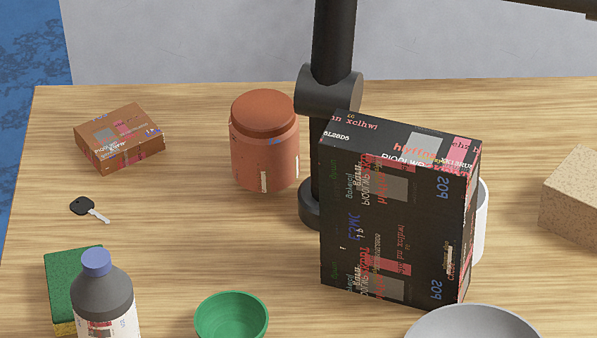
**Question:** Hey, which is nearer the camera, the spot at column 331, row 198 or the box located at column 119, row 139?
**Answer:** the spot at column 331, row 198

**Question:** How far do you reckon the key located at column 86, row 208 is from the spot at column 16, row 190?
**Answer:** 0.10 m

**Question:** Work out how far the spot at column 16, row 190 is from the camera's viewpoint.
**Answer:** 1.80 m

**Question:** Let me know the depth of the spot at column 520, row 126.
**Answer:** 1.86 m

**Question:** Would the key located at column 86, row 208 be more than 0.96 m from the camera in this shot?
**Answer:** yes

**Question:** The jar located at column 264, row 141 is how far from the camera?
**Answer:** 1.72 m

**Question:** What distance separates the spot at column 215, row 148 from the camera?
**Answer:** 1.84 m

